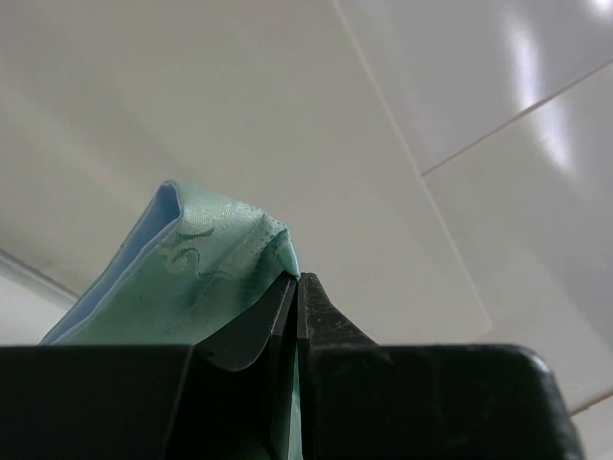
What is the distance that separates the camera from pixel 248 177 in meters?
0.56

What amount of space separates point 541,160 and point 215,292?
0.68 m

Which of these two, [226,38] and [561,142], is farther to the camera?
[561,142]

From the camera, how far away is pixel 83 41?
1.399ft

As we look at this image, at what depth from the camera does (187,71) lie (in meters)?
0.46

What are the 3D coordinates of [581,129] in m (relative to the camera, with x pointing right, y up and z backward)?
(0.452, 0.165, -0.633)

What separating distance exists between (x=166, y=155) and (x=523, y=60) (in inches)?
20.30

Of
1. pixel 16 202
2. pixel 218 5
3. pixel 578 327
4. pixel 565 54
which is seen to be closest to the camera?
pixel 218 5

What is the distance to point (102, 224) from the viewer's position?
562mm

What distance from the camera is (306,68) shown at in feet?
1.59

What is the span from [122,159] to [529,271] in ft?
2.61

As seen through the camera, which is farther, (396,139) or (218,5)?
(396,139)

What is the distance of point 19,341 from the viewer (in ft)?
1.63

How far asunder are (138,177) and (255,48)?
229 mm

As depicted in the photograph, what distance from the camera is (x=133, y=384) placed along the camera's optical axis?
32 millimetres

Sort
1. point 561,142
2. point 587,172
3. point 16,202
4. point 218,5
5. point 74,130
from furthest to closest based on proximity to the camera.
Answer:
point 587,172
point 561,142
point 16,202
point 74,130
point 218,5

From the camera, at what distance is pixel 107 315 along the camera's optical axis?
0.13m

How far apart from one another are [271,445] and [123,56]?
1.583 feet

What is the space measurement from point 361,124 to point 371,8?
0.14 meters

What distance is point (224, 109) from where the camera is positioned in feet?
1.63

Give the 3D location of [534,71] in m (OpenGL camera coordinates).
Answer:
(0.332, 0.231, -0.564)

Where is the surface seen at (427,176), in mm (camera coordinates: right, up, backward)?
(195, 86, -629)

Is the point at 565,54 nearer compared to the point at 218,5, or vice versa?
the point at 218,5
